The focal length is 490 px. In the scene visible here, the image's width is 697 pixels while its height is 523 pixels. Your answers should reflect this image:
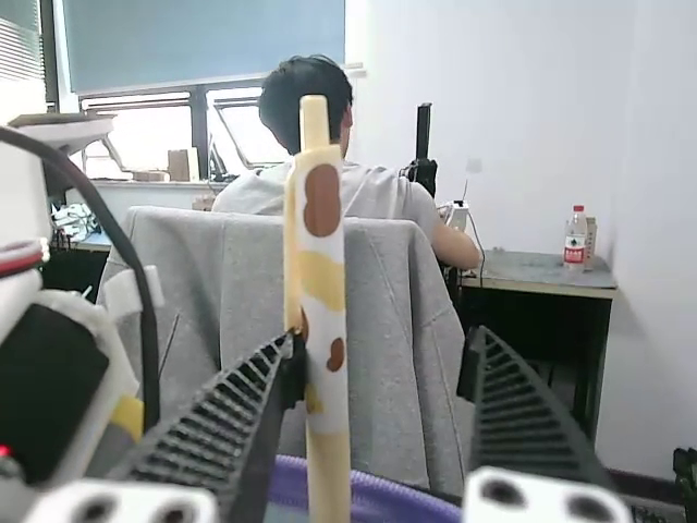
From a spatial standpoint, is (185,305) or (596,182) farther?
(596,182)

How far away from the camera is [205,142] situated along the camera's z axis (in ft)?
7.282

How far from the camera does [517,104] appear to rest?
167.4 centimetres

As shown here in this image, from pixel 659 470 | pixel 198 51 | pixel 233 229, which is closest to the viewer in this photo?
pixel 233 229

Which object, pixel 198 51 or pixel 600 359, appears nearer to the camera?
pixel 600 359

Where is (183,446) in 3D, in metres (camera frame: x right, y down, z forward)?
(-0.028, 0.034, 0.089)

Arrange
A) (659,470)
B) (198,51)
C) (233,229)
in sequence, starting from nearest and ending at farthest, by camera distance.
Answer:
(233,229) → (659,470) → (198,51)

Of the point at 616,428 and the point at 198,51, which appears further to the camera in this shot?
the point at 198,51

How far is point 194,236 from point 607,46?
149.5 cm

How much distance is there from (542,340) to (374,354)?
1.129 meters

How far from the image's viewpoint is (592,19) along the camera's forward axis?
60.94 inches

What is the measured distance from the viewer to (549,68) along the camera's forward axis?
1.620m

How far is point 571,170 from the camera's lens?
64.31 inches

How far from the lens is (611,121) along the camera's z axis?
157.0 centimetres

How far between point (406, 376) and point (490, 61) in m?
1.414

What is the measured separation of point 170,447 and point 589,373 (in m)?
1.669

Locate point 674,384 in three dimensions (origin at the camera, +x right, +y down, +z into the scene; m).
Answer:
(0.973, 0.368, 1.445)

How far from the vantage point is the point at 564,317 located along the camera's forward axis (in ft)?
5.009

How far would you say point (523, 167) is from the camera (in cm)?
169.4

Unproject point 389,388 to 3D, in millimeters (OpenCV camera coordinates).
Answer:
(59, 162, 614)

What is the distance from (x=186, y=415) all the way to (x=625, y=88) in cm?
179.8

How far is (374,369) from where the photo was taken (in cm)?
61.7

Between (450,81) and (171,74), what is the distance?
4.129 feet
